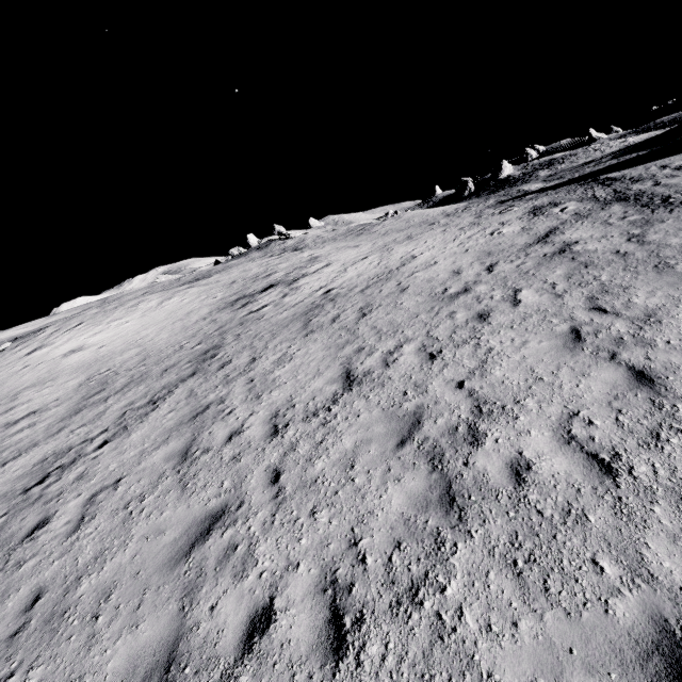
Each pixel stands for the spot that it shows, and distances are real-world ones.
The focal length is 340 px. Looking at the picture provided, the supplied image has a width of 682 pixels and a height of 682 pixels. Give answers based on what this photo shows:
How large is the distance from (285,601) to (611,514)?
422 centimetres

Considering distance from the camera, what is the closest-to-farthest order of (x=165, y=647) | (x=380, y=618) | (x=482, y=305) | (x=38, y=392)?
(x=380, y=618) < (x=165, y=647) < (x=482, y=305) < (x=38, y=392)

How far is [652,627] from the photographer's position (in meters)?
3.24

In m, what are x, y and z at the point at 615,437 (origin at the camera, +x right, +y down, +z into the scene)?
(4.10, 1.44, 5.09)

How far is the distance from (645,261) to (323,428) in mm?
10114

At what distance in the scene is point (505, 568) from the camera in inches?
158

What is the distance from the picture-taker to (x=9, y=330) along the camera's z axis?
1246 inches

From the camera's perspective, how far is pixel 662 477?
14.4ft

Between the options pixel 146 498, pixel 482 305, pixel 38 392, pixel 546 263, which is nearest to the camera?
pixel 146 498

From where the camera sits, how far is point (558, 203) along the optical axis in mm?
18844

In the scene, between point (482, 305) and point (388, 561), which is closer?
point (388, 561)

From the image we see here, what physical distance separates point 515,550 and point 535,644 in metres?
0.92

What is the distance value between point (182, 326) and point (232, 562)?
44.4 feet

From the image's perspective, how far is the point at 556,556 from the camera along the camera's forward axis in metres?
3.97

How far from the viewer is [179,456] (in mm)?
7711

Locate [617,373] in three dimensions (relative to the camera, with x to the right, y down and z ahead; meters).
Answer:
(5.03, 0.59, 6.21)

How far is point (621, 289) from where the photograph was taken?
28.5 ft

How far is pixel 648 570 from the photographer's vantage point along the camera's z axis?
11.9 ft

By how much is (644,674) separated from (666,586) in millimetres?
902

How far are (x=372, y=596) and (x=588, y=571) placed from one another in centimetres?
245

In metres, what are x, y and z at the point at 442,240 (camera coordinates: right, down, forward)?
(5.57, -5.51, 18.67)

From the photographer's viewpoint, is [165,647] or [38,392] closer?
[165,647]

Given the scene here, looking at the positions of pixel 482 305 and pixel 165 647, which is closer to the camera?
pixel 165 647
